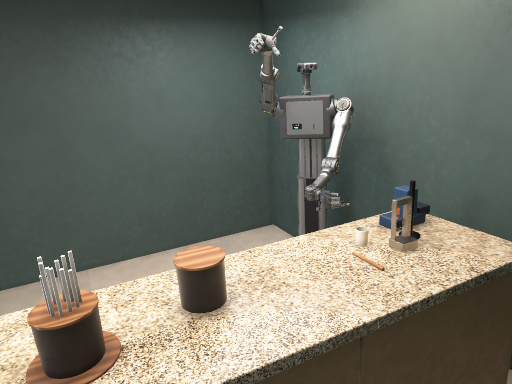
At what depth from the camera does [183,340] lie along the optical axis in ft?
3.872

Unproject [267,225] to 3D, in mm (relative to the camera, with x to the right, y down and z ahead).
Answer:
(139, 404, 4517)

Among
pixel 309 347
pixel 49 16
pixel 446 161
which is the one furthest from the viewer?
pixel 49 16

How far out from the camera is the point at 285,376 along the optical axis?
1.158 metres

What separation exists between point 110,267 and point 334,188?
2.298 metres

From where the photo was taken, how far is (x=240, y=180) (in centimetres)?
421.6

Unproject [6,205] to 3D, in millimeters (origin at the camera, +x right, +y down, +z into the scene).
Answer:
(-2160, 117, 3247)

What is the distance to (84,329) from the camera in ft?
3.408

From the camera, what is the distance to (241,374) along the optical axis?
1029mm

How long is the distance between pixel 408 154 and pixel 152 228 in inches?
101.39

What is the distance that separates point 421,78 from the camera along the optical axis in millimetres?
2337

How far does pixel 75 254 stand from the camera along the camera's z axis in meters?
3.596

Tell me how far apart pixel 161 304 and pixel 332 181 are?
2.271m

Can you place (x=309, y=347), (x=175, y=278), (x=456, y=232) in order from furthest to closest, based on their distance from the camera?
1. (x=456, y=232)
2. (x=175, y=278)
3. (x=309, y=347)

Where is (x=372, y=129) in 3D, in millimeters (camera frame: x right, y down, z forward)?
(867, -465, 2790)

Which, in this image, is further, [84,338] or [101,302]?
[101,302]

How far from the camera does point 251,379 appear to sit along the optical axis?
1.045 metres

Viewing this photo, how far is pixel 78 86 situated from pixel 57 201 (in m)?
1.052

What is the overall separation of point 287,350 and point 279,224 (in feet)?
10.847

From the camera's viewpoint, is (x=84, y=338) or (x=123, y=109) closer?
(x=84, y=338)

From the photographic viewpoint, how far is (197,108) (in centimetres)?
381.0

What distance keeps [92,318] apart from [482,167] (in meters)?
2.066

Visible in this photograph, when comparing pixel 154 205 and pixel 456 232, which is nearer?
pixel 456 232
